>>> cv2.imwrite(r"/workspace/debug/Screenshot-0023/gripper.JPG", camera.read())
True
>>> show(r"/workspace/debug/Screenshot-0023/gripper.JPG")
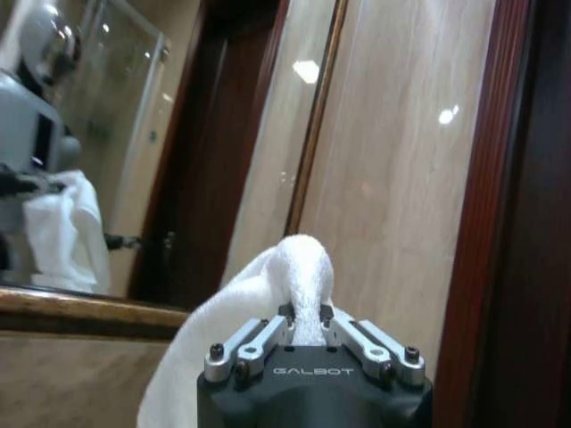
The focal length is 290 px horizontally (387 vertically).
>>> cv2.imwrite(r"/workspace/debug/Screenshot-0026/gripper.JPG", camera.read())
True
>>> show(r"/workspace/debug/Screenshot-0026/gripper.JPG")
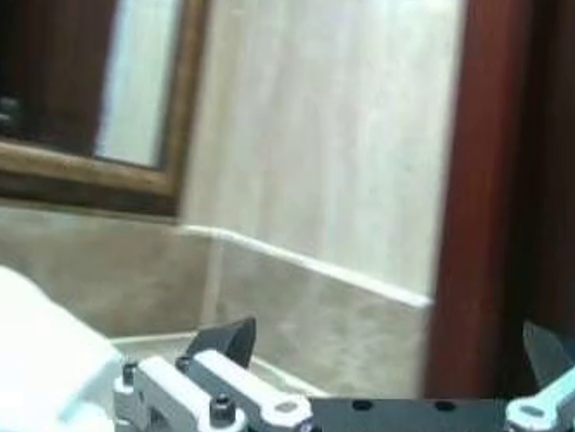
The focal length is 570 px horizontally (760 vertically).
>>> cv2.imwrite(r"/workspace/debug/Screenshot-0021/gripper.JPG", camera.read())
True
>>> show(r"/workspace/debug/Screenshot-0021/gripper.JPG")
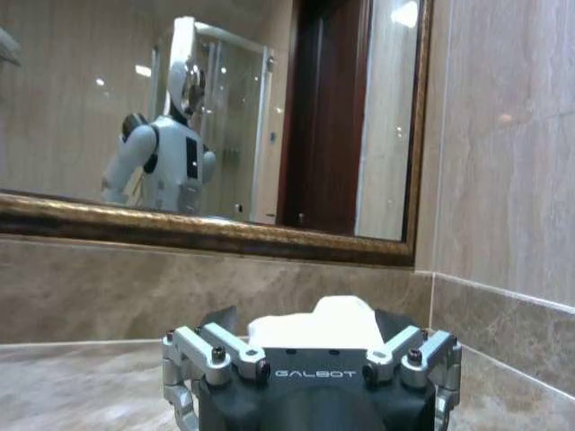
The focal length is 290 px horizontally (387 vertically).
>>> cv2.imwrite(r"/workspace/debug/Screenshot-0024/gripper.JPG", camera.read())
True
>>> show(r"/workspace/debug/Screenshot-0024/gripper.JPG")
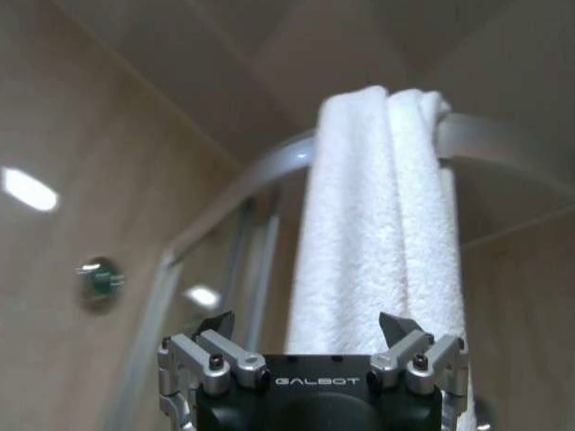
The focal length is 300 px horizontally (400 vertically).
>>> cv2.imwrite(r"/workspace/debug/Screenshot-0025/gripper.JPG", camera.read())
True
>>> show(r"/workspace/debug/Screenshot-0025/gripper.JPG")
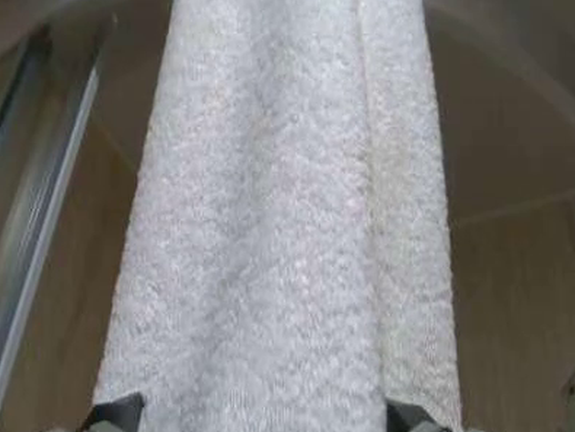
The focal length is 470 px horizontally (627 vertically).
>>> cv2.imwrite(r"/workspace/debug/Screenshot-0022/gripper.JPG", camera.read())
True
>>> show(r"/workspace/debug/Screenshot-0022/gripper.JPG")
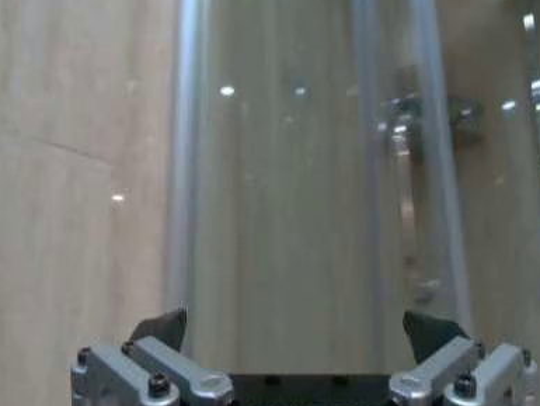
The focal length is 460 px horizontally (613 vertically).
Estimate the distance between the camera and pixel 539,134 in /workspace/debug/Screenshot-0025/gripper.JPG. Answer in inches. 37.7 in
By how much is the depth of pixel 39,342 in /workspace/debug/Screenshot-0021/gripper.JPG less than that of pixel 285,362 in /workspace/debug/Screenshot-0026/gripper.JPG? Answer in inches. 11.5 in
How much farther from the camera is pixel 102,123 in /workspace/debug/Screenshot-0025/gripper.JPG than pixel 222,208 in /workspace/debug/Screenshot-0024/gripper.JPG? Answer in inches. 13.6 in
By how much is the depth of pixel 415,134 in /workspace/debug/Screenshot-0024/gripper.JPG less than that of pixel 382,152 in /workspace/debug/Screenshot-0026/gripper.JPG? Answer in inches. 12.0 in
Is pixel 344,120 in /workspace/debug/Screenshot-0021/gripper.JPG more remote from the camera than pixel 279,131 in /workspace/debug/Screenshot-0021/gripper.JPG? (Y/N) N
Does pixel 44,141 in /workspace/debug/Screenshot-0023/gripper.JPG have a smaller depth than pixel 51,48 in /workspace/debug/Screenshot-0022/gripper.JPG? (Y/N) N
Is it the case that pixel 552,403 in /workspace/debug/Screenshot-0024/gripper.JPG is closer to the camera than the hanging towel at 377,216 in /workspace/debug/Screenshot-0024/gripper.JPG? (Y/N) N
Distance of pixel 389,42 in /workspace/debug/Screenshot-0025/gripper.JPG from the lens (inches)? 11.0 in
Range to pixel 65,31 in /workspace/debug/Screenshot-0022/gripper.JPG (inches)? 28.6 in
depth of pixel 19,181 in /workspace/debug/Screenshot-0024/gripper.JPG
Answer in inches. 26.9 in
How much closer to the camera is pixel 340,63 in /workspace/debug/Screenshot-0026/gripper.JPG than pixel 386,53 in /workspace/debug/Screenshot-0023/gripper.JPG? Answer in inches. 4.9 in
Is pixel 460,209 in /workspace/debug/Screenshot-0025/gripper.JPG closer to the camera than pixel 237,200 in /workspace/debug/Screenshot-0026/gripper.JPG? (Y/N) N
